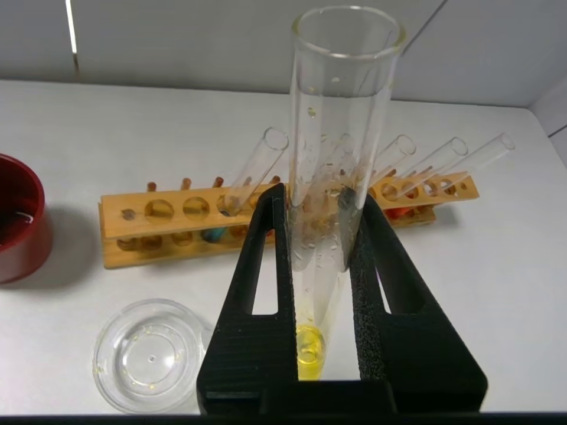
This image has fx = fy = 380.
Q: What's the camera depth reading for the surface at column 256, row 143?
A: About 48.4 centimeters
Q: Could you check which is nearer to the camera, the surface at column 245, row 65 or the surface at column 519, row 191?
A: The surface at column 245, row 65
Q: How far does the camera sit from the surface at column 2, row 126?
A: About 38.1 centimeters
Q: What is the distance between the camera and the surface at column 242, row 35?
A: About 43.6 centimeters
